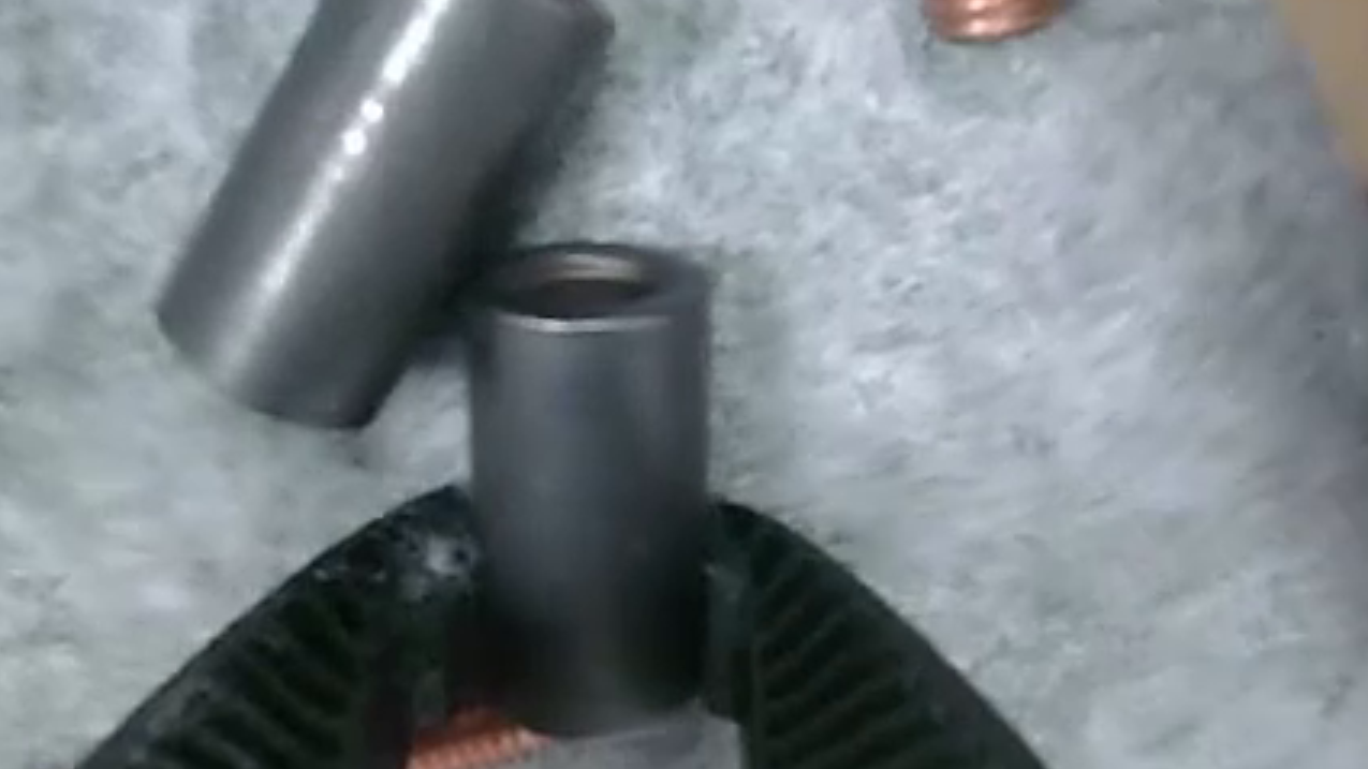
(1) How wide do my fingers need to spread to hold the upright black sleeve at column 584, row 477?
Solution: 17 mm.
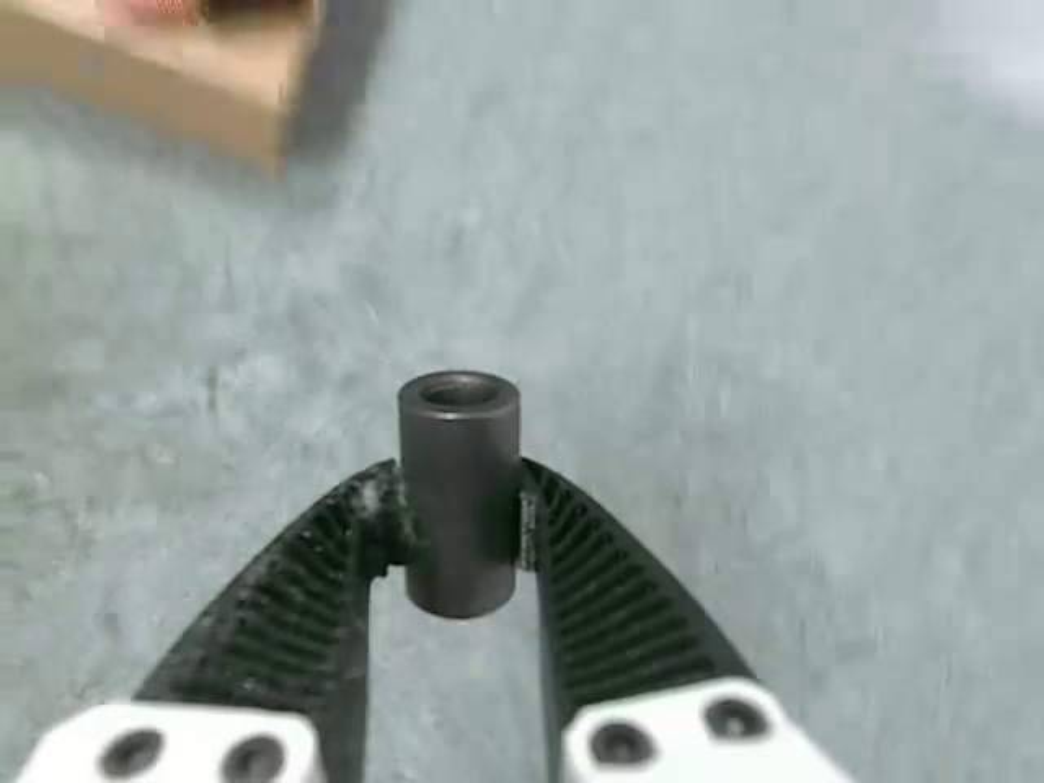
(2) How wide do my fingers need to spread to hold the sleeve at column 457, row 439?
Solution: 17 mm.
